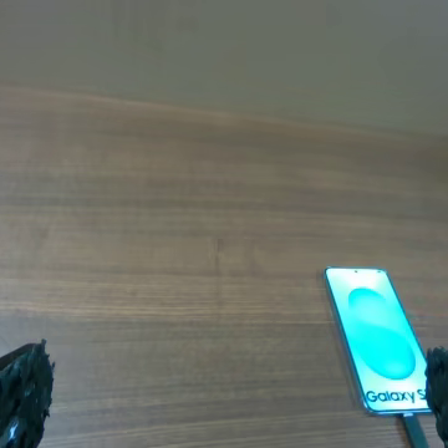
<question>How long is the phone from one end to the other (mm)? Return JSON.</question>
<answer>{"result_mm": 145}</answer>
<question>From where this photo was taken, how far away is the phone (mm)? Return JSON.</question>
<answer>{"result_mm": 352}</answer>
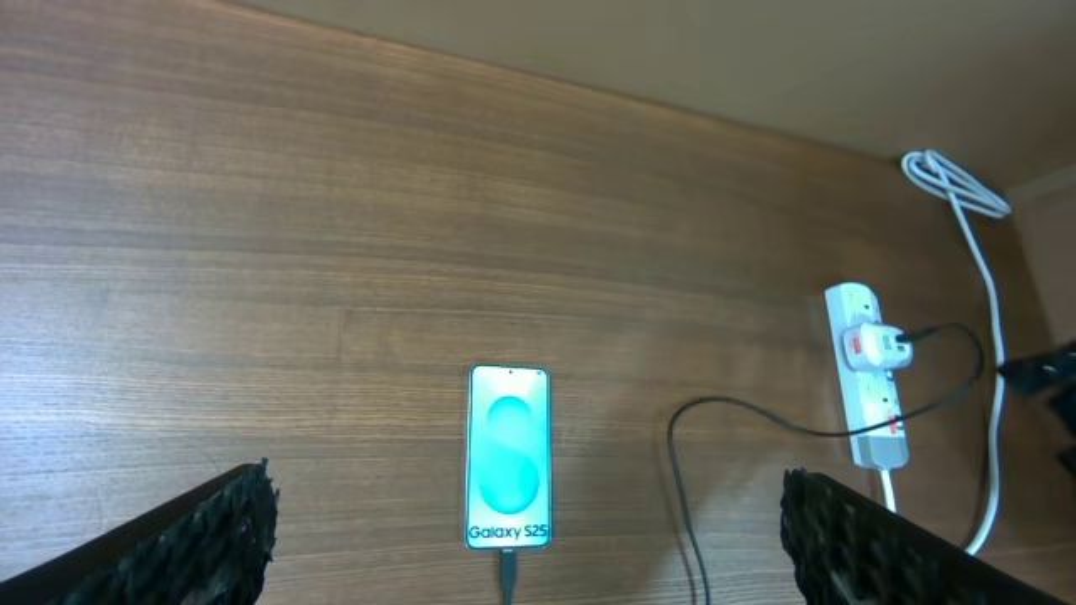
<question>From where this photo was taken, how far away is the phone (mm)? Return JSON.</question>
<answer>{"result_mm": 463}</answer>
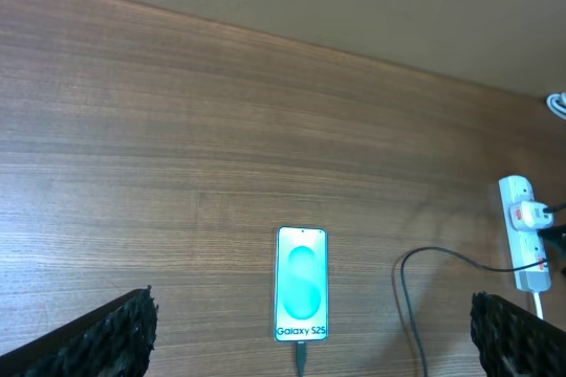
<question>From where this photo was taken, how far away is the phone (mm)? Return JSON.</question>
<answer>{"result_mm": 462}</answer>
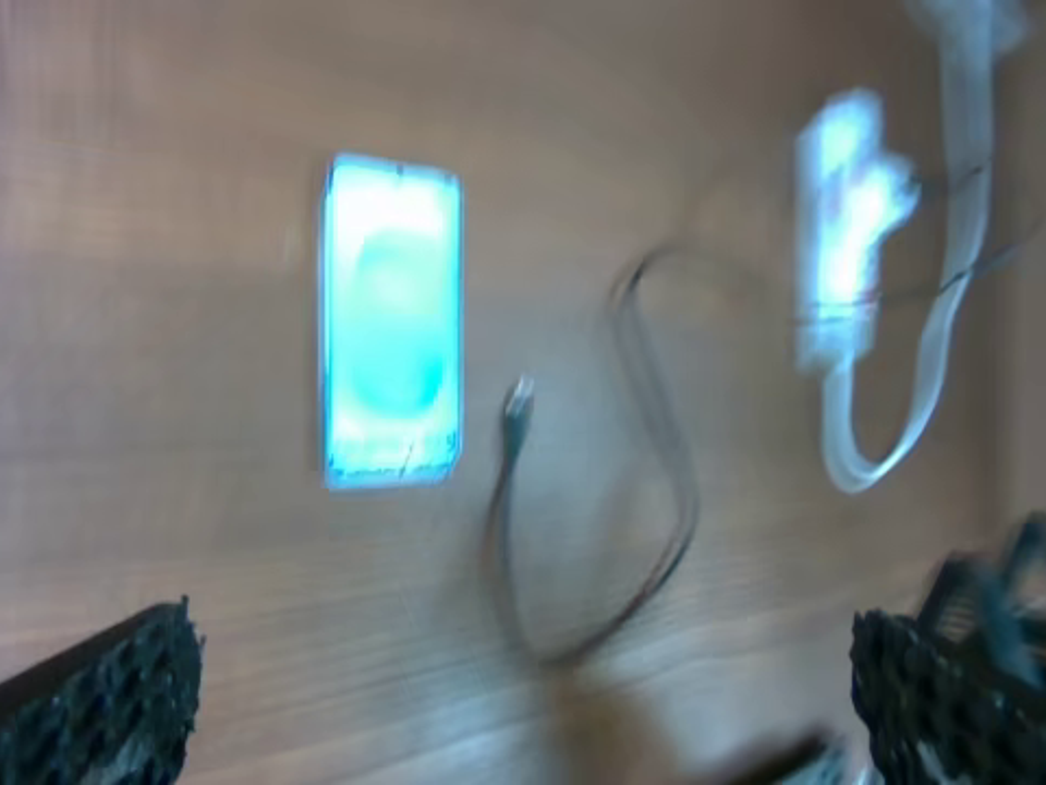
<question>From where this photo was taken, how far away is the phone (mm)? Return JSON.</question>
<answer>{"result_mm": 343}</answer>
